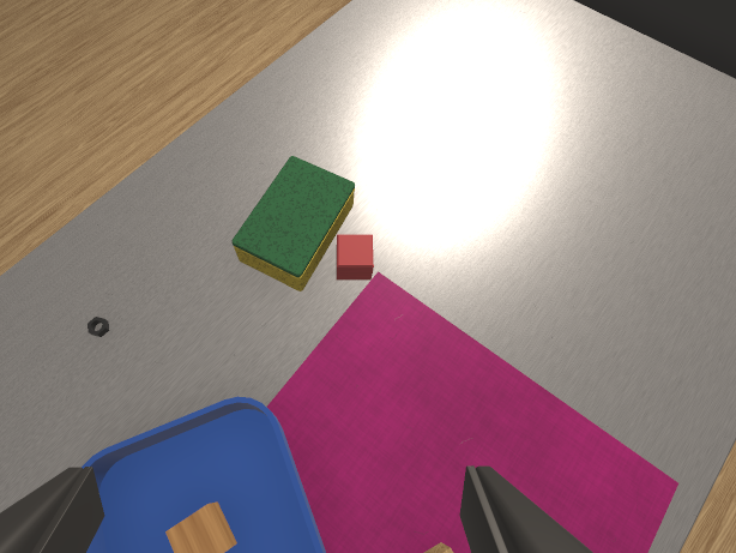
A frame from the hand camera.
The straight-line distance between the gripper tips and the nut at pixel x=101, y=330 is 0.38 meters.
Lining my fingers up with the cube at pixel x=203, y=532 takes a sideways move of 0.08 meters left.
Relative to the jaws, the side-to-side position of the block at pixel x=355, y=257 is 0.04 meters right.
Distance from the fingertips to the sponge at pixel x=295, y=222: 0.35 meters.
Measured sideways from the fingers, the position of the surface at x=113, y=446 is 0.15 meters left.
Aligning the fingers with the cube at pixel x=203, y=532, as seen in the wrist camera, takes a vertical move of 0.22 meters down.
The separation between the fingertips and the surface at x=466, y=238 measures 0.41 meters.
